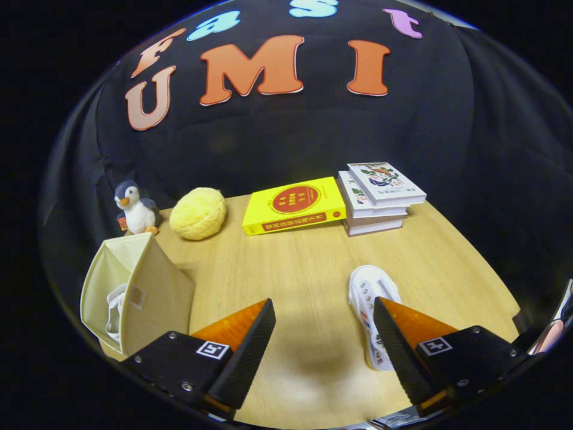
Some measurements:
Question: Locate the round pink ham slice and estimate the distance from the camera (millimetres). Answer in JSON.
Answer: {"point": null, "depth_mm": null}

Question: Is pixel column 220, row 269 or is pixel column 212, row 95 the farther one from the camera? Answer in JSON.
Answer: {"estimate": "pixel column 212, row 95"}

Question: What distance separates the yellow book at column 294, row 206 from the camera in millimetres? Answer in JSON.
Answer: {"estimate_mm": 506}

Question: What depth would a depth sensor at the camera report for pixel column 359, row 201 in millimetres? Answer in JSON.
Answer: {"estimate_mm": 477}

